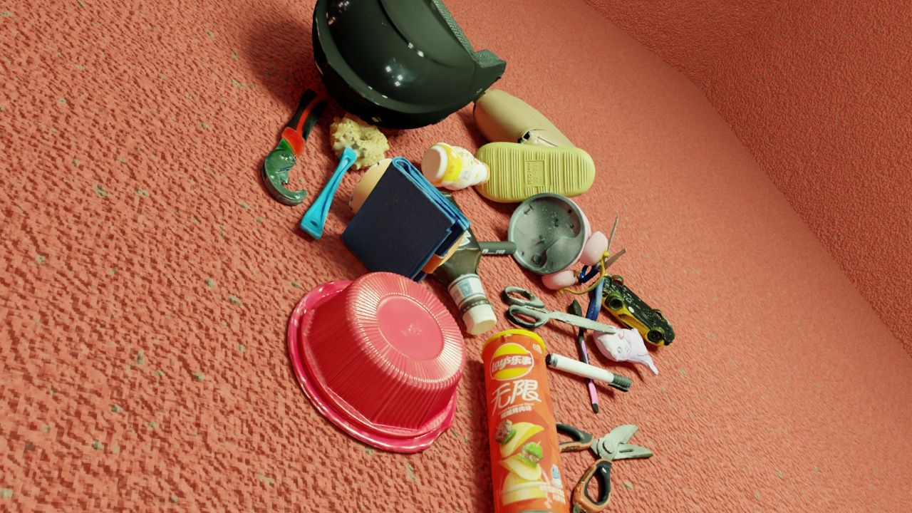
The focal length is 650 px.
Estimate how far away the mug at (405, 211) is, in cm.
75.5
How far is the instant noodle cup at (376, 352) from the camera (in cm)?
62.6
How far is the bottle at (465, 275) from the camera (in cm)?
79.6
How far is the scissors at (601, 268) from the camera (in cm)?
94.9
